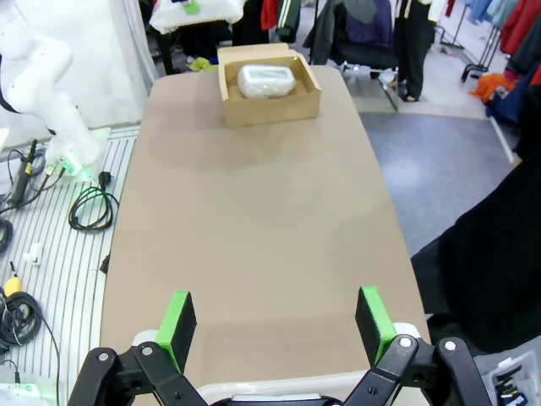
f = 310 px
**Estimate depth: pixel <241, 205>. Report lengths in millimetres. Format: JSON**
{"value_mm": 631}

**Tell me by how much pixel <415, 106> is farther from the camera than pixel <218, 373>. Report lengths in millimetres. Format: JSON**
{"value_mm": 1843}

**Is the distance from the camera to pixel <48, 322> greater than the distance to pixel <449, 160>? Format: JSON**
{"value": false}

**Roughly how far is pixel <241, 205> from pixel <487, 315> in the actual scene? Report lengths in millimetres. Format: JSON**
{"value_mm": 575}

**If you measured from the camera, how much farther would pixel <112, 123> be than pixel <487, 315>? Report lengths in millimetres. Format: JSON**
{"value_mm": 1485}

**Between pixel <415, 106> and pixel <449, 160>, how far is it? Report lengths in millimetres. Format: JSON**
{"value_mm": 597}

